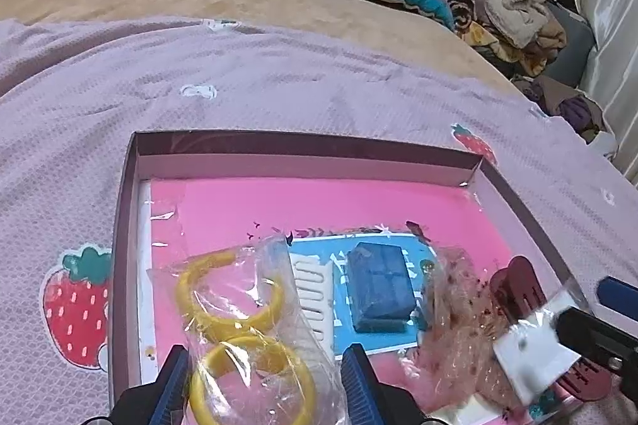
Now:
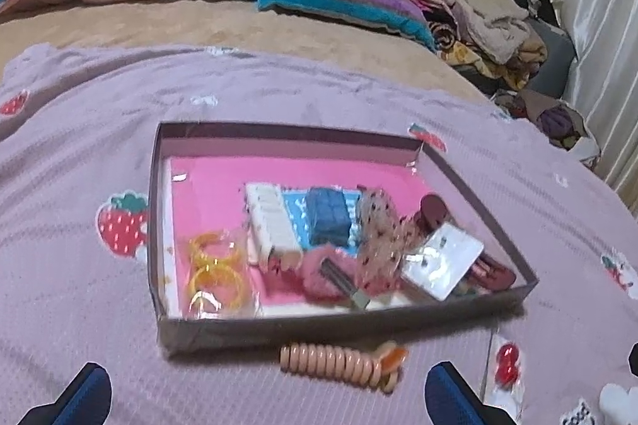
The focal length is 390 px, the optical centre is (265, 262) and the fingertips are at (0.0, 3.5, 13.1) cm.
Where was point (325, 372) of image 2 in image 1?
out of view
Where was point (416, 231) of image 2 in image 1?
[495, 308]
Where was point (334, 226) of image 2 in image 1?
[394, 310]
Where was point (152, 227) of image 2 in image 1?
[120, 312]
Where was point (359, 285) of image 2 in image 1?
[428, 408]
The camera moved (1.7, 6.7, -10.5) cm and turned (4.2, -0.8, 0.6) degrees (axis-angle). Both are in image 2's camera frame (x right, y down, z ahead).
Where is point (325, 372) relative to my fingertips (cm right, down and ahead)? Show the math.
Match in image 1: out of view, so can't triangulate
Estimated depth ≈ 22.4 cm
Right of the camera ≈ 3.6 cm
Down from the camera ≈ 6.5 cm
Offset = (right, down, depth) − fingertips = (3.6, 6.5, 22.4) − (0.0, 3.5, 13.1) = (3.6, 3.0, 9.3) cm
Between the fingers? no
